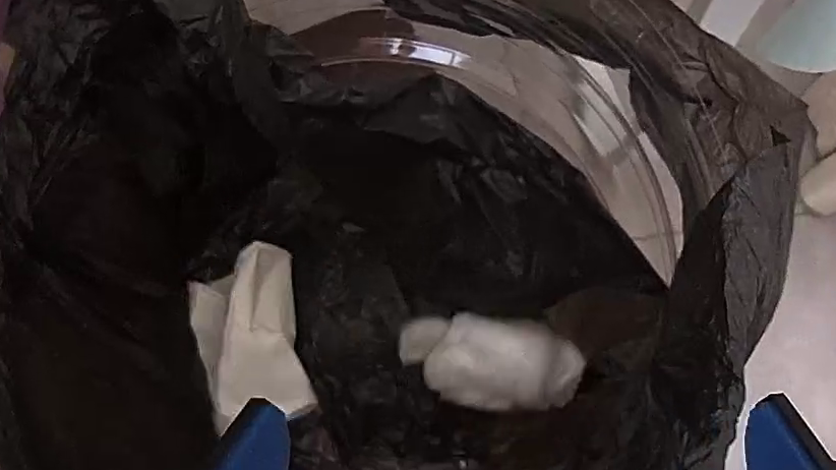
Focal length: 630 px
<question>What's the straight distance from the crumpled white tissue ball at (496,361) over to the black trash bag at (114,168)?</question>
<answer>19.0 centimetres</answer>
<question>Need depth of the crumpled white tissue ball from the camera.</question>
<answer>29.4 centimetres</answer>
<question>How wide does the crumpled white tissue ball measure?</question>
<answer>4.6 centimetres</answer>
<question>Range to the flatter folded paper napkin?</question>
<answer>26.4 centimetres</answer>
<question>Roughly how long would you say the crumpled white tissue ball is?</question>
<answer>9.1 centimetres</answer>
